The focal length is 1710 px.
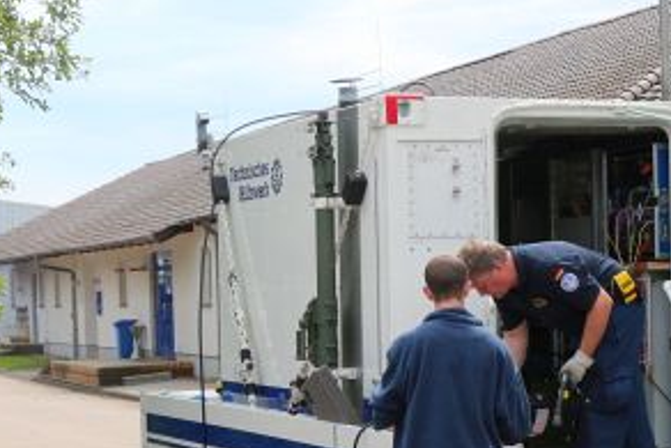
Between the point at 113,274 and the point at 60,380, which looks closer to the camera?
the point at 60,380

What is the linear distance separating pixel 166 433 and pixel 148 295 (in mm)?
30215

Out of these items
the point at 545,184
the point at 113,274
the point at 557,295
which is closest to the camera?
the point at 557,295

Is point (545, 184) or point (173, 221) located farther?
point (173, 221)

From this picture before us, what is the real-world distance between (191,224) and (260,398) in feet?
72.5

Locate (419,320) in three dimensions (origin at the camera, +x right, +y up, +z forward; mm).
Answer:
(389, -449, 7949)

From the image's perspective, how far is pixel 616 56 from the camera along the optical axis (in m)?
27.9

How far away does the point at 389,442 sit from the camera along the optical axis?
7295mm

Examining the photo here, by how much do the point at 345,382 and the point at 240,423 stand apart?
1156mm

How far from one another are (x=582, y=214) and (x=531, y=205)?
0.45 metres

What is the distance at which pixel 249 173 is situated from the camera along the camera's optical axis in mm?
9874

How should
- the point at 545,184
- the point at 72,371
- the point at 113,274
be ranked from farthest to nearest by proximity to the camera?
the point at 113,274
the point at 72,371
the point at 545,184

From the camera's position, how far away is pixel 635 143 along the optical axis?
30.8ft

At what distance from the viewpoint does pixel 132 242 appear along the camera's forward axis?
38.2 m

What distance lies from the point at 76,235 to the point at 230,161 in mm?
39192

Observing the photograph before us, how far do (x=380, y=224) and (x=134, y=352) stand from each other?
109 ft

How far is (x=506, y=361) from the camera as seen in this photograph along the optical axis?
7.10 meters

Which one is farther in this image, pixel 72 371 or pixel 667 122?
pixel 72 371

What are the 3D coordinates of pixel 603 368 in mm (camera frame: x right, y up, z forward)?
(1243, -672, 7867)

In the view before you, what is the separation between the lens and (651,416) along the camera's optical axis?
879 centimetres

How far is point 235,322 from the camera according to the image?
10210 mm

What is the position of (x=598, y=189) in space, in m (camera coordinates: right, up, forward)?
(1.48, 0.20, 9.54)

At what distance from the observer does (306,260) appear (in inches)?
346
